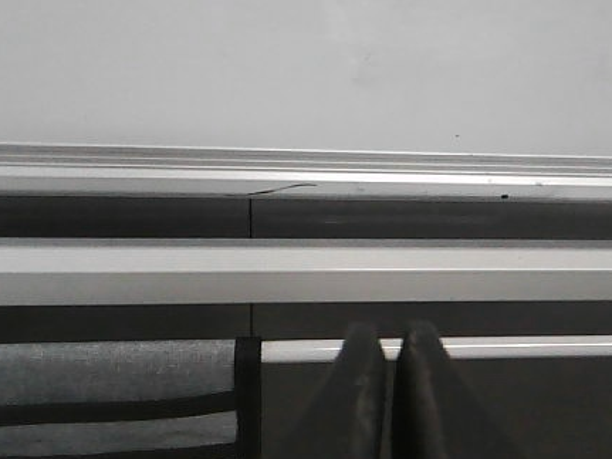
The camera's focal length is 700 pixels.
How far is the grey striped fabric at pixel [83, 418] from the end of the gripper fingers (millimetres)?
It's 259 mm.

how far the board at pixel [394, 4] from gripper fingers
Use millimetres.
142 mm.

